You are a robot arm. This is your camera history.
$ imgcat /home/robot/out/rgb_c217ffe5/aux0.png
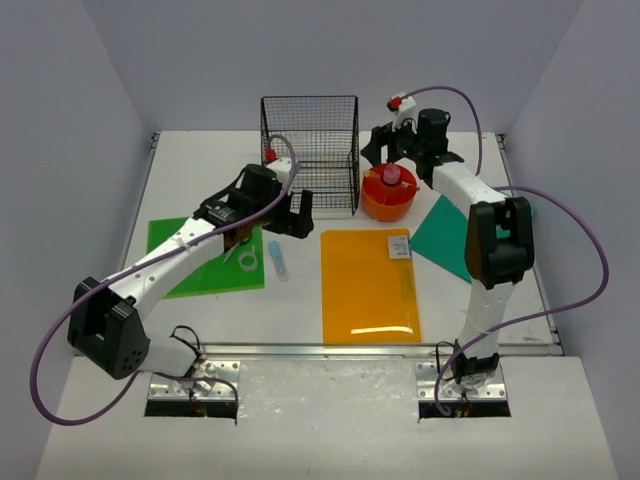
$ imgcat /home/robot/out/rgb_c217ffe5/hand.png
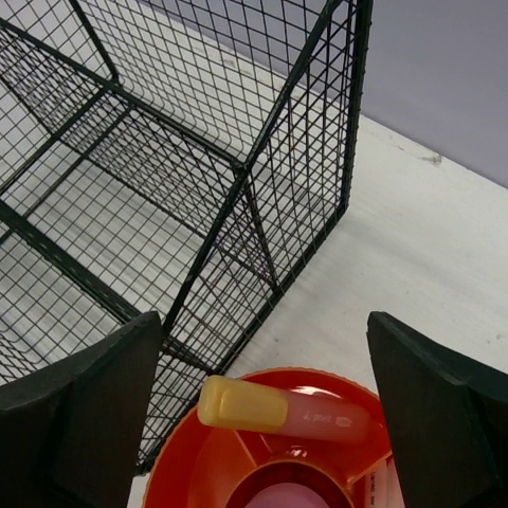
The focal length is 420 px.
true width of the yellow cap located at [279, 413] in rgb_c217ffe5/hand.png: 2.2 cm
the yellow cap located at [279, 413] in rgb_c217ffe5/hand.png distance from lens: 20.4 cm
